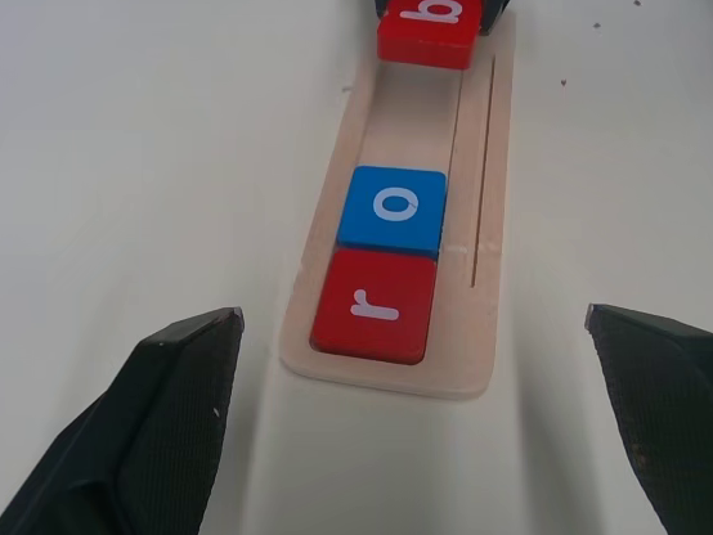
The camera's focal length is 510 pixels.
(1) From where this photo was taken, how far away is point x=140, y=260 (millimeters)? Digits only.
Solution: 158
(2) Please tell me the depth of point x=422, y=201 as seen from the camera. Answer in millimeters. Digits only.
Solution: 135
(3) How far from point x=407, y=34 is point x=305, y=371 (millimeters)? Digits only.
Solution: 106
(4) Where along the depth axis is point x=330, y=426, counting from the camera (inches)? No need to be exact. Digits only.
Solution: 5
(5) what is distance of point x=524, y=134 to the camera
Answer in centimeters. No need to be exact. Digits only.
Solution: 16
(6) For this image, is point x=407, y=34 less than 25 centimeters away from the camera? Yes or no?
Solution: yes
